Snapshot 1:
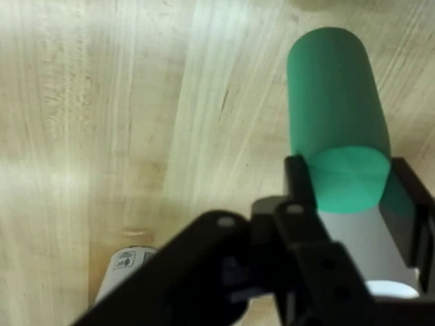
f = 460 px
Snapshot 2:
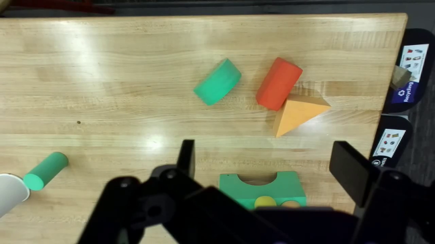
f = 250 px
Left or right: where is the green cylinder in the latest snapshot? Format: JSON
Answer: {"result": "left"}
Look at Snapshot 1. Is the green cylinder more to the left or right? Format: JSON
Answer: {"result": "right"}
